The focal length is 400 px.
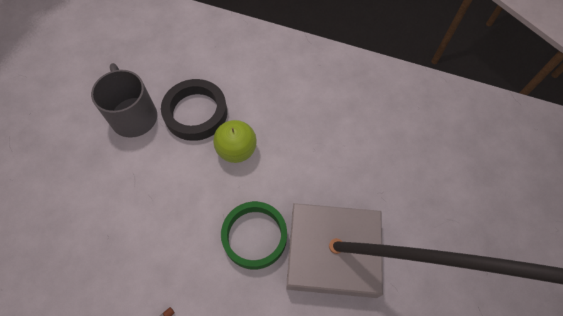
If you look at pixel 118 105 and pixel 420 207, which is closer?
pixel 420 207

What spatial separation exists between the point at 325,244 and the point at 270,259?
78 mm

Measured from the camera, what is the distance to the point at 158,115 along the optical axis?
2.205ft

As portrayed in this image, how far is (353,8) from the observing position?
1.980m

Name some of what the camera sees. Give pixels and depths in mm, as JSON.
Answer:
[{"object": "mug", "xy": [121, 96], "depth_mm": 668}]

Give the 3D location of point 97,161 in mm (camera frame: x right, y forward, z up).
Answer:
(-291, 634, -5)

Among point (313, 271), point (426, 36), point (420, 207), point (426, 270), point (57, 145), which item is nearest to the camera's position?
point (313, 271)

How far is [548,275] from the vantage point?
337 millimetres

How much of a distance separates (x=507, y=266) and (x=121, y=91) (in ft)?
1.931

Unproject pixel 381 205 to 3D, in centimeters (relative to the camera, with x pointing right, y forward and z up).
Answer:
(15.1, 60.7, -7.2)

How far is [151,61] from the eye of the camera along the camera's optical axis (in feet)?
2.364

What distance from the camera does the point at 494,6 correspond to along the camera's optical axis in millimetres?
1994

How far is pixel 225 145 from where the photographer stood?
1.928 feet

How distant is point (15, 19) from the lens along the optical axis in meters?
0.760

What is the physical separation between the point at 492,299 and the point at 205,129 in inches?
18.98

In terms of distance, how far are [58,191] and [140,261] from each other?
175 millimetres

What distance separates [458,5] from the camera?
1994mm

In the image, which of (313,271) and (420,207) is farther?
(420,207)
